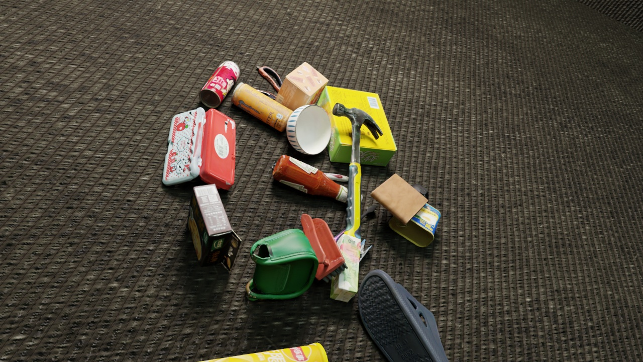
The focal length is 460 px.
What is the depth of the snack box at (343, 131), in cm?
117.6
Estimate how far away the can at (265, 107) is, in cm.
111.3
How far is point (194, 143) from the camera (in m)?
0.937
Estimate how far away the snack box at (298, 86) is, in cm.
114.9
